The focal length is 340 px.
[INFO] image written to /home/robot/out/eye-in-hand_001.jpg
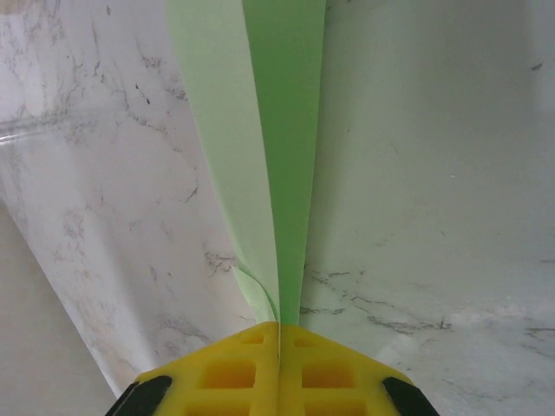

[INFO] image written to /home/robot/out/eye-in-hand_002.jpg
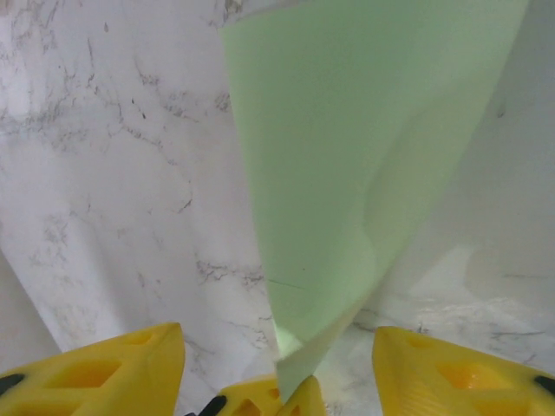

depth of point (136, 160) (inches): 8
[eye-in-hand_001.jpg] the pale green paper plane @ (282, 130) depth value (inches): 5
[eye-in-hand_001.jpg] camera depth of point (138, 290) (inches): 11
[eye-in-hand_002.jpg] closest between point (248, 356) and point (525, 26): point (525, 26)
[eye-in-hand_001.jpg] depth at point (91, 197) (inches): 11
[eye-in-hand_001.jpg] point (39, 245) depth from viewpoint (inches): 21
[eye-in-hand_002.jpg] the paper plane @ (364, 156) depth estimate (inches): 4
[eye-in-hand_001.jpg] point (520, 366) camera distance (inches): 4
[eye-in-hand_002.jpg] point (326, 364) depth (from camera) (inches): 6
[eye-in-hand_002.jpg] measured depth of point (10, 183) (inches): 15
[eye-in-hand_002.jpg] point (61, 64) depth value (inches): 8
